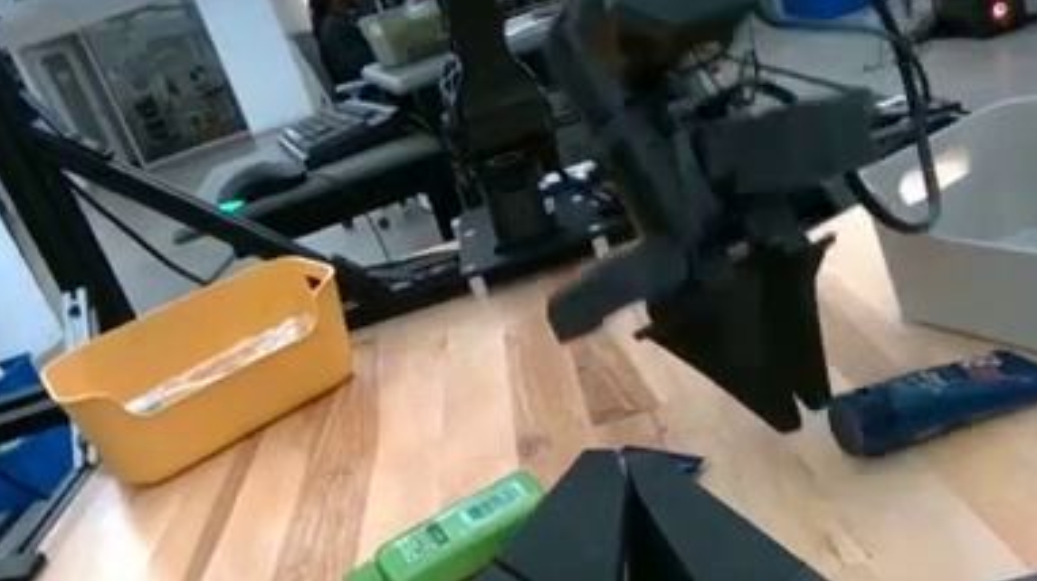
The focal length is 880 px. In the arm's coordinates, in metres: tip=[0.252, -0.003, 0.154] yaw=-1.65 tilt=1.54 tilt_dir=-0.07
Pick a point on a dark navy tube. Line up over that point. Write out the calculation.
Dark navy tube: at (897, 414)
Spot straight below the gripper: below the picture
Error right in the picture ≈ 0.103 m
Error up in the picture ≈ 0.246 m
Picture right, in the arm's axes = (cos(yaw), sin(yaw)) = (cos(-1.65), sin(-1.65)) = (-0.079, -0.997)
Picture up, in the arm's axes = (-sin(yaw), cos(yaw)) = (0.997, -0.079)
Move = error right × picture right + error up × picture up = 0.103 × (-0.079, -0.997) + 0.246 × (0.997, -0.079) = (0.237, -0.122) m
Goal = tip + move = (0.252, -0.003) + (0.237, -0.122) = (0.489, -0.125) m
Length of the move = √(0.237² + (-0.122)²) = 0.267 m
Lined up to begin with (within 0.02 m)? 0.267 ≥ 0.02, so no
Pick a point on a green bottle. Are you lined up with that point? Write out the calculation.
Green bottle: at (449, 547)
Spot straight below the gripper: below the picture
Error right in the picture ≈ -0.100 m
Error up in the picture ≈ 0.228 m
Picture right, in the arm's axes = (cos(yaw), sin(yaw)) = (cos(-1.65), sin(-1.65)) = (-0.079, -0.997)
Picture up, in the arm's axes = (-sin(yaw), cos(yaw)) = (0.997, -0.079)
Move = error right × picture right + error up × picture up = -0.100 × (-0.079, -0.997) + 0.228 × (0.997, -0.079) = (0.235, 0.082) m
Goal = tip + move = (0.252, -0.003) + (0.235, 0.082) = (0.487, 0.079) m
Length of the move = √(0.235² + 0.082²) = 0.249 m
Lined up (within 0.02 m)? 0.249 ≥ 0.02, so no
